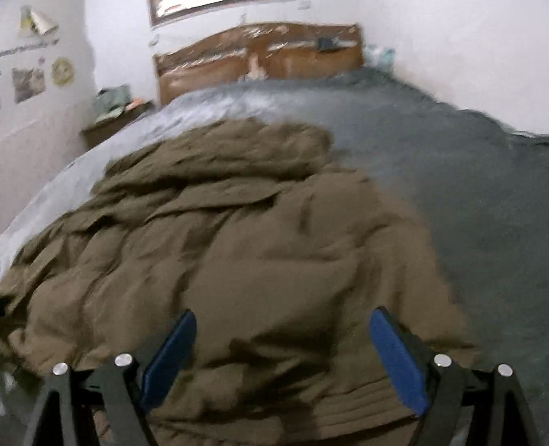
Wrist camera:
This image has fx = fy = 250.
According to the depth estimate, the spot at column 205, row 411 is 9.6 centimeters from the camera.
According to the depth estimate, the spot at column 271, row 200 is 25.3 centimeters from the camera.
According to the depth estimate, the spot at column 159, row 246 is 20.0 centimeters from the camera.
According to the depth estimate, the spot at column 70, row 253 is 21.7 centimeters from the camera.
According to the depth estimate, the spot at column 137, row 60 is 166.0 centimeters from the camera.
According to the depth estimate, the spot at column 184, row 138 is 46.2 centimeters from the camera.
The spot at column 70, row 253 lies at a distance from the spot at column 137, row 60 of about 235.1 centimeters.
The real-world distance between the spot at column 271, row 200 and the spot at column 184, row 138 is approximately 31.4 centimeters.
